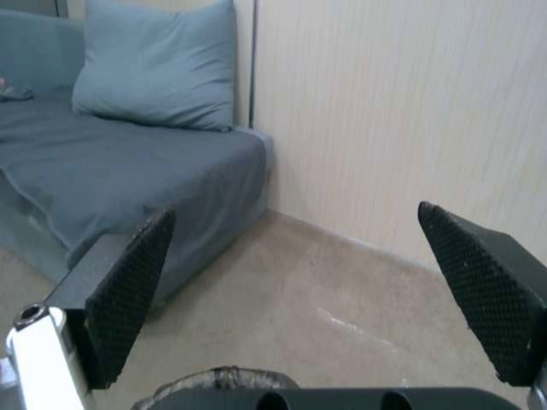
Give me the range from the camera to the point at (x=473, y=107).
918 mm
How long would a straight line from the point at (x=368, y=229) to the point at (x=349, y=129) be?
333 mm
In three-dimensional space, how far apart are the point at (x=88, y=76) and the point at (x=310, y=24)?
949 mm
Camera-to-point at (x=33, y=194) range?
646 mm
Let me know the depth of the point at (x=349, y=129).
1125 mm
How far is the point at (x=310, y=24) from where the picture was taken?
1091 mm
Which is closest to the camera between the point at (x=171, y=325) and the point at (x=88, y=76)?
the point at (x=171, y=325)
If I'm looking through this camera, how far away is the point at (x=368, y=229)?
1197 mm
